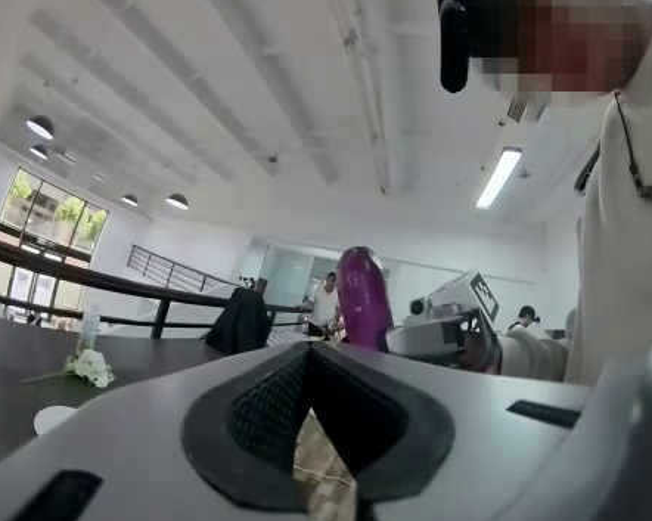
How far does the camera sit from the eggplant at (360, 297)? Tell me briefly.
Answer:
0.19 m.
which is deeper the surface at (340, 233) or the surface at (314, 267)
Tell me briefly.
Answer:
I'd go with the surface at (314, 267).
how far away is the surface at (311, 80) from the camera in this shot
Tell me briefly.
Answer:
Depth: 2.18 m.
